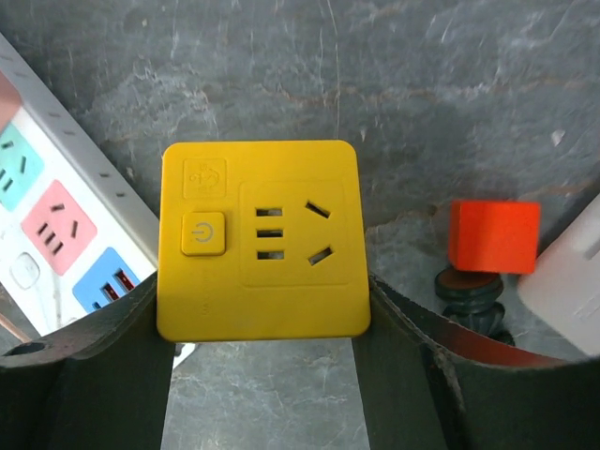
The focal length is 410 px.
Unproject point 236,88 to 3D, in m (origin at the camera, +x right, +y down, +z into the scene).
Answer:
(-0.030, -0.064, 0.187)

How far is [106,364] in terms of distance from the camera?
7.6 cm

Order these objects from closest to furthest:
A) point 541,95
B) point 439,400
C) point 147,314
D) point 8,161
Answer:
point 439,400
point 147,314
point 541,95
point 8,161

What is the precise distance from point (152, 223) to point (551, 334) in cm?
17.8

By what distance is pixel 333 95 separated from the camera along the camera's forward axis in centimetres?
17.8

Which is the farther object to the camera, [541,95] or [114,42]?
[114,42]

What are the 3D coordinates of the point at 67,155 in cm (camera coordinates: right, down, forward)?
(-10.7, -3.2, 17.8)

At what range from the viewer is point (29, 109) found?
0.594 feet

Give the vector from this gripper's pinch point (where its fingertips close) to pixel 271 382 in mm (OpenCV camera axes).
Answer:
(-1, 60, 48)

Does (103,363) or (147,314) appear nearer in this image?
(103,363)

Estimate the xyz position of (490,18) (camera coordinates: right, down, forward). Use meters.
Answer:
(0.074, -0.080, 0.162)

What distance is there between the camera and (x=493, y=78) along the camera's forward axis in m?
0.164

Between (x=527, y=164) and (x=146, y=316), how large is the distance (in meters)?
0.150

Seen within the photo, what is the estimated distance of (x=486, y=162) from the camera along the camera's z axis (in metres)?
0.167

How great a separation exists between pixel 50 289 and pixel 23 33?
0.143 meters

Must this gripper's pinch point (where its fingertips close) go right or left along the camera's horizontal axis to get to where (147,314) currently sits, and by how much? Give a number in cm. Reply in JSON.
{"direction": "left", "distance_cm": 2.6}

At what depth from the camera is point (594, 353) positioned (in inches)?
5.12

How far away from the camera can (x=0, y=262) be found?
192 millimetres

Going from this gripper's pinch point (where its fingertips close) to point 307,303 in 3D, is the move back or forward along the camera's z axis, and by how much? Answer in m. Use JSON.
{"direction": "back", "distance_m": 0.038}

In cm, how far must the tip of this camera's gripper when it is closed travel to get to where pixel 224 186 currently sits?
4.4

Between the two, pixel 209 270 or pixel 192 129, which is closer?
pixel 209 270

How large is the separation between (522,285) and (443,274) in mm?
27

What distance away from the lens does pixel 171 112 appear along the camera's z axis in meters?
0.196

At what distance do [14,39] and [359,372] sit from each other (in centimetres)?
24.7

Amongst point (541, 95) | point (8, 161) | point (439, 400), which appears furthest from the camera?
point (8, 161)

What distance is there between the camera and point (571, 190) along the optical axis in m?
0.162

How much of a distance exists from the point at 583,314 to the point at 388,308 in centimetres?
7.8
